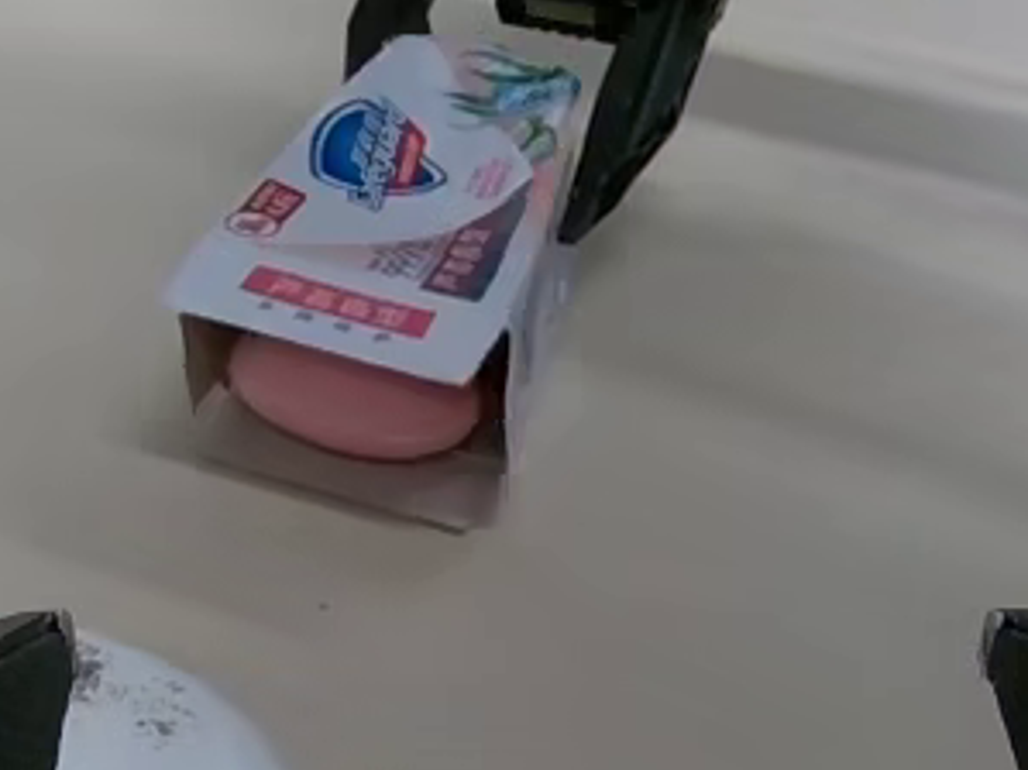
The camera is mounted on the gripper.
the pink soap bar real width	1.6 cm
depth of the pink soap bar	23.8 cm
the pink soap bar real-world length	4.5 cm
